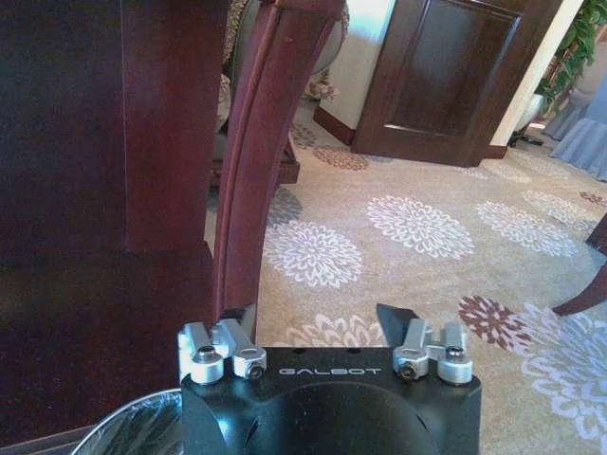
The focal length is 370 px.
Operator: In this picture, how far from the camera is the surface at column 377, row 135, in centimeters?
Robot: The surface at column 377, row 135 sits about 188.6 centimeters away.
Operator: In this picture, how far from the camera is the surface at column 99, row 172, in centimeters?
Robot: The surface at column 99, row 172 sits about 72.3 centimeters away.
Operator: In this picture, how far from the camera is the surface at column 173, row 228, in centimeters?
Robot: The surface at column 173, row 228 sits about 85.8 centimeters away.
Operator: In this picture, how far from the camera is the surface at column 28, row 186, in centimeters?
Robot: The surface at column 28, row 186 sits about 67.5 centimeters away.
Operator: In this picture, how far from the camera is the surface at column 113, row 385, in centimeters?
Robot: The surface at column 113, row 385 sits about 58.4 centimeters away.
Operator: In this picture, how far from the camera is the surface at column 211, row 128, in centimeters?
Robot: The surface at column 211, row 128 sits about 77.5 centimeters away.
